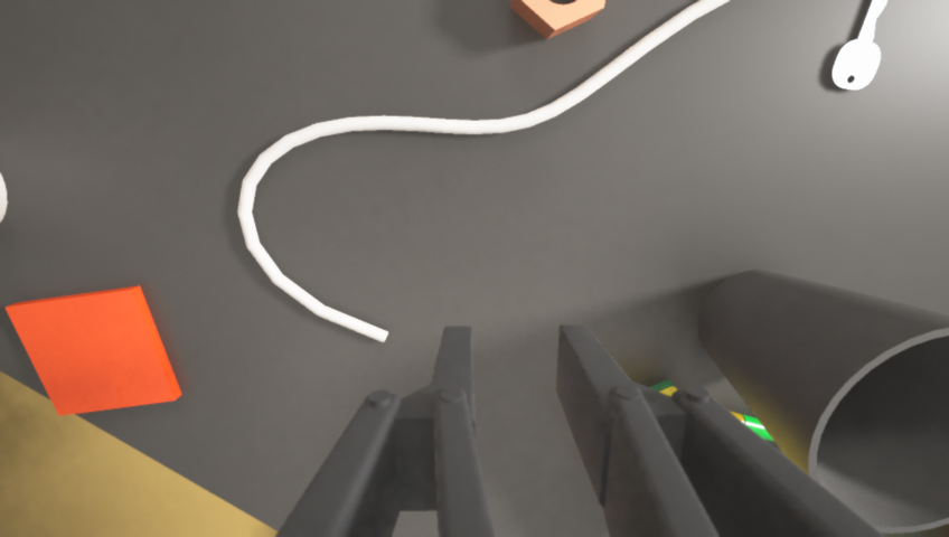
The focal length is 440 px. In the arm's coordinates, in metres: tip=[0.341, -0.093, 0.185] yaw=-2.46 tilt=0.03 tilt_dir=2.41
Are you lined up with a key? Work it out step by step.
Key: at (857, 54)
Where the gripper would land: (492, 263)
Error right in the image ~ 0.175 m
Error up in the image ~ 0.105 m
Image right, in the arm's axes = (cos(yaw), sin(yaw)) = (cos(-2.46), sin(-2.46)) = (-0.777, -0.630)
Image up, in the arm's axes = (-sin(yaw), cos(yaw)) = (0.630, -0.777)
Move = error right * image right + error up * image up = 0.175 * (-0.777, -0.630) + 0.105 * (0.630, -0.777) = (-0.070, -0.192) m
New position = tip + move = (0.341, -0.093) + (-0.070, -0.192) = (0.271, -0.285) m
Distance to move = sqrt((-0.070)**2 + (-0.192)**2) = 0.204 m
Lined up (within 0.02 m)? 0.204 >= 0.02, so no
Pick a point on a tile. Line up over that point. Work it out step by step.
Tile: at (95, 350)
Where the gripper would land: (492, 263)
Error right in the image ~ -0.222 m
Error up in the image ~ -0.047 m
Image right, in the arm's axes = (cos(yaw), sin(yaw)) = (cos(-2.46), sin(-2.46)) = (-0.777, -0.630)
Image up, in the arm's axes = (-sin(yaw), cos(yaw)) = (0.630, -0.777)
Move = error right * image right + error up * image up = -0.222 * (-0.777, -0.630) + (-0.047) * (0.630, -0.777) = (0.143, 0.176) m
New position = tip + move = (0.341, -0.093) + (0.143, 0.176) = (0.484, 0.083) m
Distance to move = sqrt(0.143**2 + 0.176**2) = 0.227 m
Already lined up (within 0.02 m)? 0.227 >= 0.02, so no
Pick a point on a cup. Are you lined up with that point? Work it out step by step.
Cup: at (814, 364)
Where the gripper would land: (492, 263)
Error right in the image ~ 0.115 m
Error up in the image ~ -0.014 m
Image right, in the arm's axes = (cos(yaw), sin(yaw)) = (cos(-2.46), sin(-2.46)) = (-0.777, -0.630)
Image up, in the arm's axes = (-sin(yaw), cos(yaw)) = (0.630, -0.777)
Move = error right * image right + error up * image up = 0.115 * (-0.777, -0.630) + (-0.014) * (0.630, -0.777) = (-0.098, -0.062) m
New position = tip + move = (0.341, -0.093) + (-0.098, -0.062) = (0.243, -0.155) m
Distance to move = sqrt((-0.098)**2 + (-0.062)**2) = 0.116 m
Lined up (within 0.02 m)? 0.116 >= 0.02, so no
